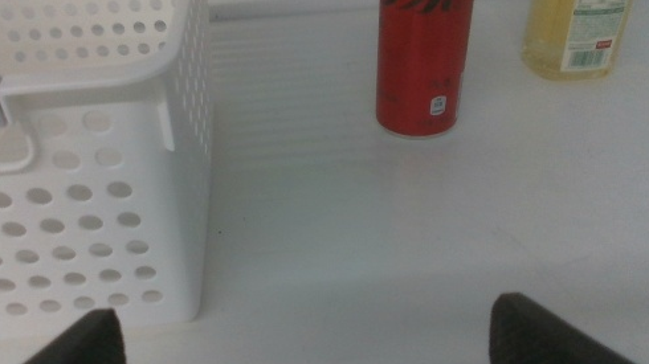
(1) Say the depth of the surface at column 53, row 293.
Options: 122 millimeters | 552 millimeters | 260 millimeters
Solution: 260 millimeters
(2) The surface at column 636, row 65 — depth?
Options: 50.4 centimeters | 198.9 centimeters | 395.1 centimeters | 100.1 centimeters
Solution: 50.4 centimeters
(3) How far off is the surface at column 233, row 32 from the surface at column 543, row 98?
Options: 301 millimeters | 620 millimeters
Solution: 301 millimeters
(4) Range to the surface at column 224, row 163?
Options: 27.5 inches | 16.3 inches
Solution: 16.3 inches
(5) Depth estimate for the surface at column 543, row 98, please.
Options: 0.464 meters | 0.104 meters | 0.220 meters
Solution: 0.464 meters
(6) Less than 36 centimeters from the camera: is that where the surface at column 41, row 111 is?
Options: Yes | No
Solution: Yes
